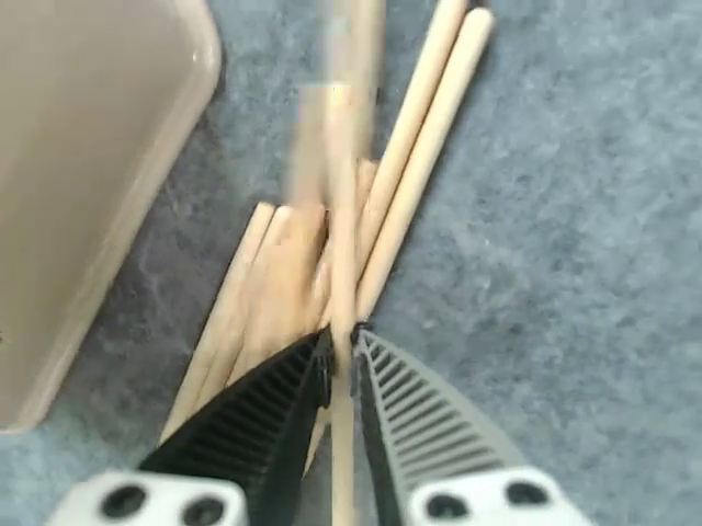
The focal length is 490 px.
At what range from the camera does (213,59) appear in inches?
4.54

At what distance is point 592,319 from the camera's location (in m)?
0.116

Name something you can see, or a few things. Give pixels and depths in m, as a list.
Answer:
- basket wall (76, 163): 0.097 m
- others (263, 295): 0.127 m

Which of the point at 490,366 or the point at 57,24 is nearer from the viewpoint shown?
the point at 57,24

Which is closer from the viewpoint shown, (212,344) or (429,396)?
(429,396)

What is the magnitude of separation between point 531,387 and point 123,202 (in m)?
0.110

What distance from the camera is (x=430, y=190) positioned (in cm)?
11.6

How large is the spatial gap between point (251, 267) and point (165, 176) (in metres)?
0.032

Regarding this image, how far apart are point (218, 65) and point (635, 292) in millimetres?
109

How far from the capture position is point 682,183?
0.345 ft

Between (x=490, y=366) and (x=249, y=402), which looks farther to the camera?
(x=490, y=366)

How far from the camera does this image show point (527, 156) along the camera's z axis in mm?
110

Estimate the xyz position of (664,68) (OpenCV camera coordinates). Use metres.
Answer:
(0.064, -0.039, 0.101)

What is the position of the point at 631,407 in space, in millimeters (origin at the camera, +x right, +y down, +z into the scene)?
(67, 35, 118)

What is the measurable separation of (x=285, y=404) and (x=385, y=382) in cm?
2.1

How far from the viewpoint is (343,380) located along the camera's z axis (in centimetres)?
12.5

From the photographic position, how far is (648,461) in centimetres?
12.1

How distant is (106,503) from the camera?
0.073 m
